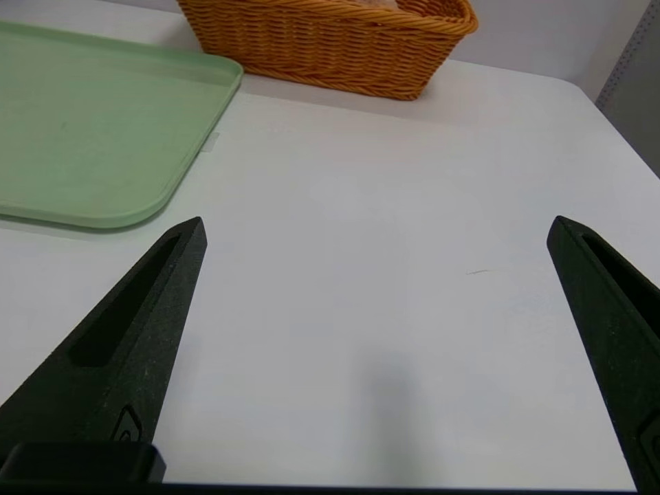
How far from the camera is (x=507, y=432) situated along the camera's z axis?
0.651 ft

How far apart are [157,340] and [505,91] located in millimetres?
541

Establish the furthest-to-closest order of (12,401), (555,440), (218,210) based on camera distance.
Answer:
(218,210) > (555,440) > (12,401)

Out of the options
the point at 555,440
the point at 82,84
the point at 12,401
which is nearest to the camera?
the point at 12,401

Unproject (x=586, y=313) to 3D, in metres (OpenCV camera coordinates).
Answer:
(0.057, 0.015, 0.098)

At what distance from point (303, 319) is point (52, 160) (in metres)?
0.203

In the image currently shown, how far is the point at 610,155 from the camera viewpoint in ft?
1.419

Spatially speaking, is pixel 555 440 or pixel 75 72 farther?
pixel 75 72

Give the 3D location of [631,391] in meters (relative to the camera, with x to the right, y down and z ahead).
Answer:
(0.055, 0.026, 0.080)

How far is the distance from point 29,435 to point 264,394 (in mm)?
142

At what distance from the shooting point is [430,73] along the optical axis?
1.419 ft

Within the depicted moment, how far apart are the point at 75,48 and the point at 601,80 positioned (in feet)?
2.097

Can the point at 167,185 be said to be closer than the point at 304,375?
No

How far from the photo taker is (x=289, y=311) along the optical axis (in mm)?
233

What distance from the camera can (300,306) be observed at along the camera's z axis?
0.777 ft

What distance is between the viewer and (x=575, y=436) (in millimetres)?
201

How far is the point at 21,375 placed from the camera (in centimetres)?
18.7

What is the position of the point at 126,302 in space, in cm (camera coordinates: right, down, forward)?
(-3.9, 1.1, 8.7)

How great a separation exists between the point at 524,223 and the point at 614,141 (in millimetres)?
228

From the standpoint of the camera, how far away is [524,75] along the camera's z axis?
1.891 ft

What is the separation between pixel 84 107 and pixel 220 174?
0.442 ft

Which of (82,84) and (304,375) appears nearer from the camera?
(304,375)

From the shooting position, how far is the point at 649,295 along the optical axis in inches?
3.37
